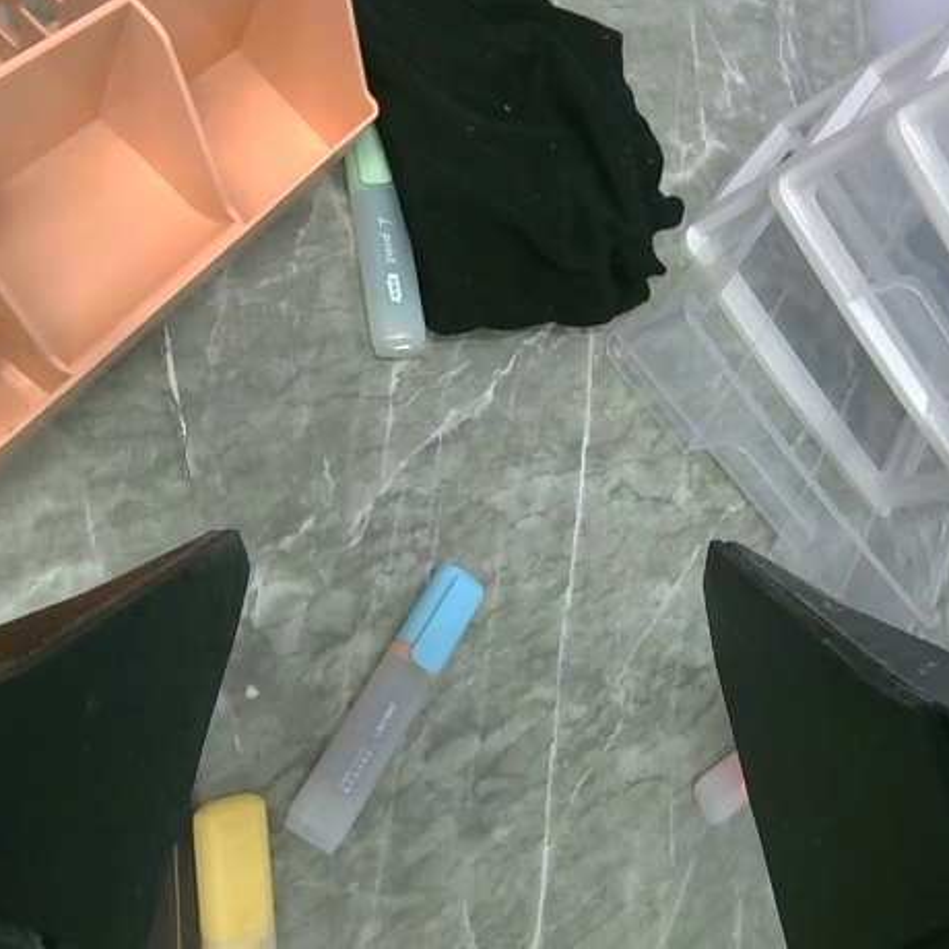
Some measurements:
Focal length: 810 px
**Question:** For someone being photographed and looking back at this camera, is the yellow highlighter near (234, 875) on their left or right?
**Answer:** right

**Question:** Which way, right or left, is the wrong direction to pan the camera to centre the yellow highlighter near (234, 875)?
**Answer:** right

